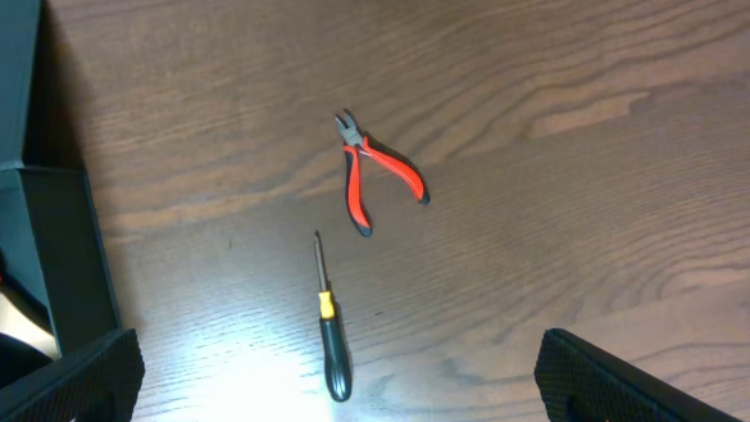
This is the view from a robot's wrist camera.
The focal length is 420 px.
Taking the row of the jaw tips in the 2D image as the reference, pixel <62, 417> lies below it.
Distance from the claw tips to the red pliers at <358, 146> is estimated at 28.8 centimetres.
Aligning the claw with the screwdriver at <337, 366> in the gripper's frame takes 0.0 centimetres to the right and 20.7 centimetres down.
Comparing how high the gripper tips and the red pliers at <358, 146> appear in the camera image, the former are lower.
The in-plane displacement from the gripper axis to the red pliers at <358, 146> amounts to 1.8 centimetres to the right and 3.0 centimetres down.
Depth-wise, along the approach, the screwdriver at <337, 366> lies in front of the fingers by 20.7 centimetres.
